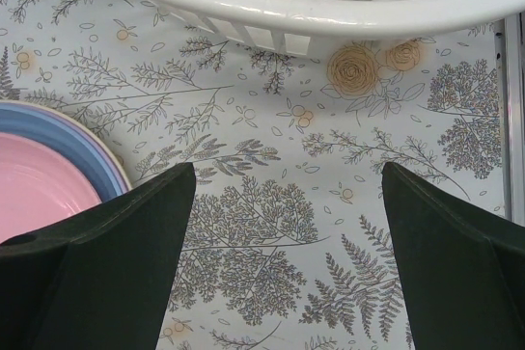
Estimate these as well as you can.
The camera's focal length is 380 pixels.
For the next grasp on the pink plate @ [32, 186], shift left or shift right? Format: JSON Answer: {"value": "left"}
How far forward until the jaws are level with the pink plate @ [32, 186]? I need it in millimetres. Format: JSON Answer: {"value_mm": 48}
